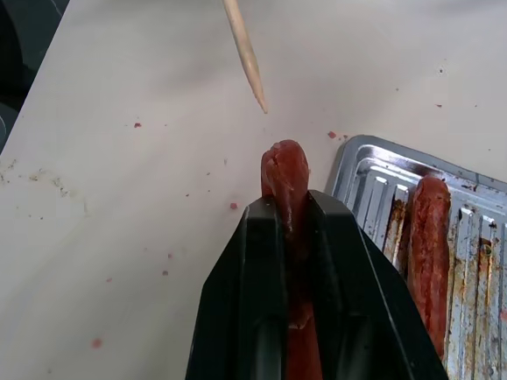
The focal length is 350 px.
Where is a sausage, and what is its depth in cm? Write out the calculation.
Pixel: (429, 253)
Edge pixels: (408, 266), (449, 267)
Span in the image = √((449 - 408)² + (267 - 266)²) = 41 px
True span ≈ 1.9 cm
Depth = focal length × true span / span in the image = 350 × 1.9 / 41 = 16.2 cm
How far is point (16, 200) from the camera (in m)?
0.172
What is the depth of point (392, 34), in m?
0.263
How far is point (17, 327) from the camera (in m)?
0.150
